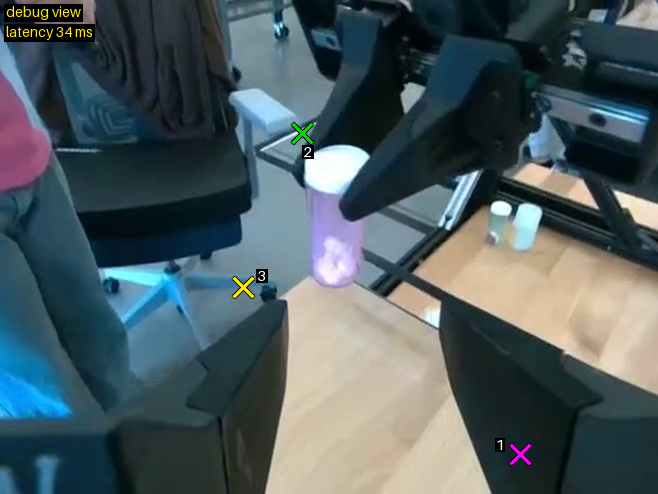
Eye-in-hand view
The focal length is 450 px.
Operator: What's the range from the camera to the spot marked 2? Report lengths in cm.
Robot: 286.4 centimetres, roughly.
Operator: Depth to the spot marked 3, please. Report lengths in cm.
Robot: Roughly 164.9 centimetres.
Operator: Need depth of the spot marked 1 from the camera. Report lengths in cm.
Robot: 7.5 centimetres, roughly.
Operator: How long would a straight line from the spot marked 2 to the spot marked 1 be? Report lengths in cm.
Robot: About 290.1 centimetres.
